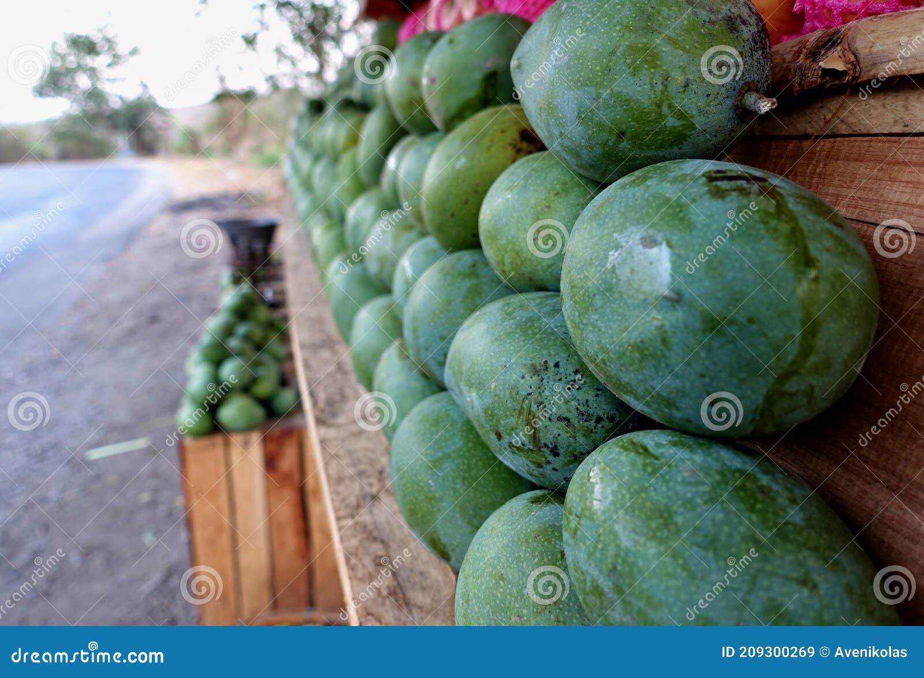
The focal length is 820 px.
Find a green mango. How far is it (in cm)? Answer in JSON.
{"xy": [710, 539], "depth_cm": 24.6}
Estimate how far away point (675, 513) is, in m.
0.25
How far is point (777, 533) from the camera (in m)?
0.25
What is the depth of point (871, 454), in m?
0.26
